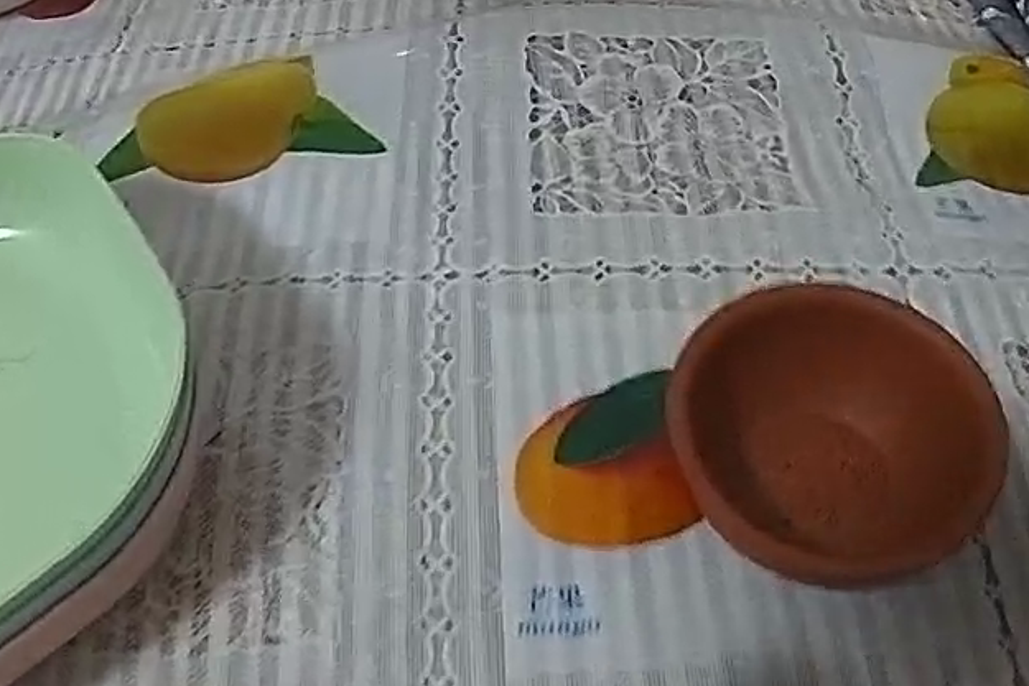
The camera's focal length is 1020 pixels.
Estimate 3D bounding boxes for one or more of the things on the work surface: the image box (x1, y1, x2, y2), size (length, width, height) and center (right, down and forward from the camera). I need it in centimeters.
- brown clay bowl: [667, 283, 1008, 587], [6.9, 6.8, 2.9], [6.8, 2.3, 21.0] cm

